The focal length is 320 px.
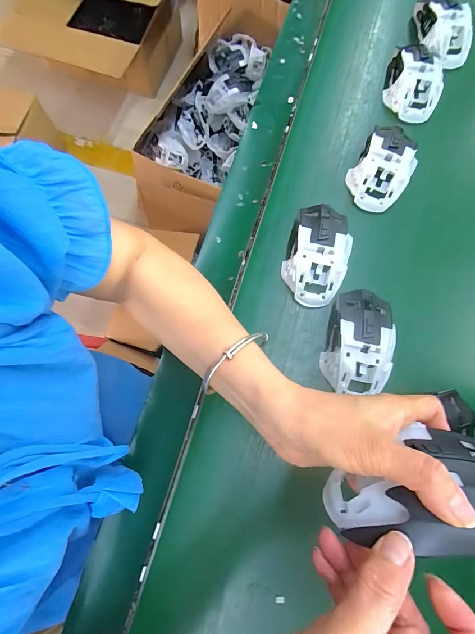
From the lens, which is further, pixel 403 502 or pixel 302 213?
pixel 302 213

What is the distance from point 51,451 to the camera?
0.678 feet

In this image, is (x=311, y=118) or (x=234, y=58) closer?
(x=311, y=118)

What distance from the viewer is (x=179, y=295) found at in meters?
0.269

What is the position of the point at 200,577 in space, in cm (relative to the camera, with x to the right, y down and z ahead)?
(-3.5, 24.5, 29.8)

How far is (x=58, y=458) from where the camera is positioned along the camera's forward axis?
21.1cm

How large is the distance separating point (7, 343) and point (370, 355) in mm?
287

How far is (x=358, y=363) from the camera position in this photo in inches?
12.05

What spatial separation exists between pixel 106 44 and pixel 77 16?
16.3cm

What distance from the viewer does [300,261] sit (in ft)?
1.098

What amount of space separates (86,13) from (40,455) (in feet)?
5.180

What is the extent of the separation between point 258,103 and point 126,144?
3.488ft

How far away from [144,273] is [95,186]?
77mm

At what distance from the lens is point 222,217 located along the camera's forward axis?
37.2cm

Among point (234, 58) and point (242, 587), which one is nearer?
point (242, 587)

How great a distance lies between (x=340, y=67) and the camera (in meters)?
0.438

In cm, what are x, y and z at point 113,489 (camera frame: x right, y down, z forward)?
(-9.5, 13.2, 24.2)

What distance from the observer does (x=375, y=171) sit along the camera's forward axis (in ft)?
1.200

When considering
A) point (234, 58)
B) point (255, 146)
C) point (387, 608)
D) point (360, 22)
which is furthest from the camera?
point (234, 58)

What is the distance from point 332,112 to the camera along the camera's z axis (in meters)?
0.419

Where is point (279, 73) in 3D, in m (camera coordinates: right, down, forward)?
(0.057, -0.330, 0.429)

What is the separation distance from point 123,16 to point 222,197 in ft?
4.199

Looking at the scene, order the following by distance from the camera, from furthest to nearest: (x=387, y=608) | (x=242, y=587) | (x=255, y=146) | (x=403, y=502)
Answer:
(x=255, y=146) > (x=242, y=587) > (x=403, y=502) > (x=387, y=608)
